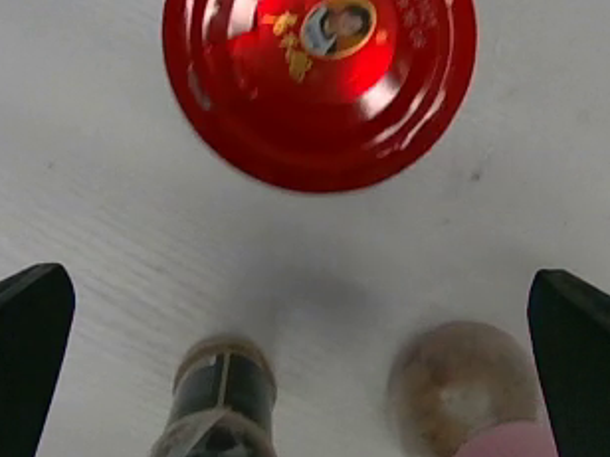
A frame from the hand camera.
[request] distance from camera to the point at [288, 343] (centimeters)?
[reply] around 31.2 cm
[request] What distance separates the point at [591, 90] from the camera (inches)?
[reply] around 11.7 in
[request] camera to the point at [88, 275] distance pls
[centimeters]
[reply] around 30.4 cm
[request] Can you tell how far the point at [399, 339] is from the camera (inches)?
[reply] around 12.3 in
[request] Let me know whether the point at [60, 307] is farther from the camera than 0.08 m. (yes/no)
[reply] yes
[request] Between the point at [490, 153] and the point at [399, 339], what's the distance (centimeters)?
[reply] around 8.3 cm
